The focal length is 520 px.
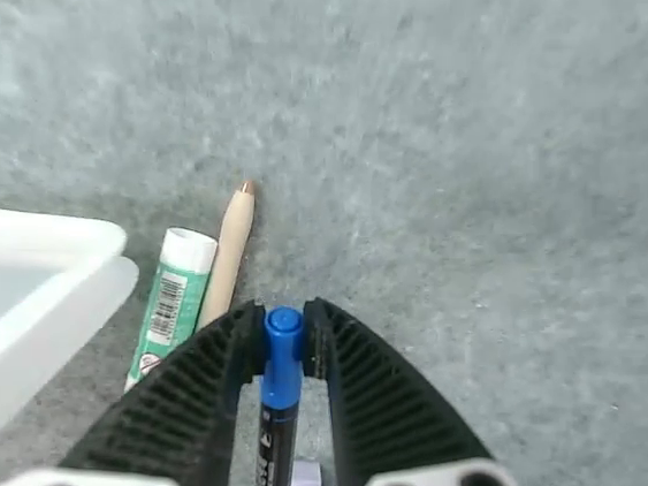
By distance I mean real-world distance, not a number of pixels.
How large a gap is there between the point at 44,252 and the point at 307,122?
11.4 cm

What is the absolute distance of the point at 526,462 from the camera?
0.22 meters

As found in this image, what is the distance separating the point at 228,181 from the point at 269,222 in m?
0.02

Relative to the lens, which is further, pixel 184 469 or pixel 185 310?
pixel 185 310

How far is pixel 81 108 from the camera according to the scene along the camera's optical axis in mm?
198

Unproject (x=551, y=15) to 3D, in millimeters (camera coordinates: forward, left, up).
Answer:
(191, -82, 82)

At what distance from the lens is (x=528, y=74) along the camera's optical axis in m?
0.19

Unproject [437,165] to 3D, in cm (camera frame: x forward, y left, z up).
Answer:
(20.0, -4.3, 3.0)

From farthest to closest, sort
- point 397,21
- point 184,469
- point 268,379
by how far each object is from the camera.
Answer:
point 397,21 > point 268,379 > point 184,469

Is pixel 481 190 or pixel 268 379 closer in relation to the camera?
pixel 268 379

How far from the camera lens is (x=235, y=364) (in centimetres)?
11.1

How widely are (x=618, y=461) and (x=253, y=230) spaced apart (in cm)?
17.9

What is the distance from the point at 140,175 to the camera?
0.20 meters

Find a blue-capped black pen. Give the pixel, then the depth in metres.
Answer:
(279,384), 0.135 metres

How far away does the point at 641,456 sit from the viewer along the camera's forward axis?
0.716 ft

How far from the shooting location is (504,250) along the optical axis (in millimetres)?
205

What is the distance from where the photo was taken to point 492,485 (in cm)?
7.6

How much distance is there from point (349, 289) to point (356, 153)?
0.175 feet
